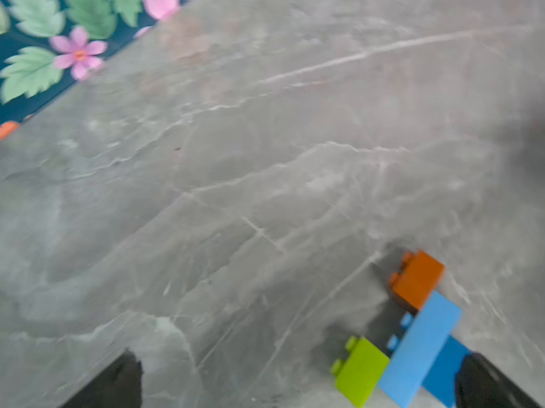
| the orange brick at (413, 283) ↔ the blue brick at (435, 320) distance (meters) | 0.023 |
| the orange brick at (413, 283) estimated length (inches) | 1.3 |
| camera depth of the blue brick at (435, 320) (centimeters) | 19.5 |
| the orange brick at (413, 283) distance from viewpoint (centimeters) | 20.7 |
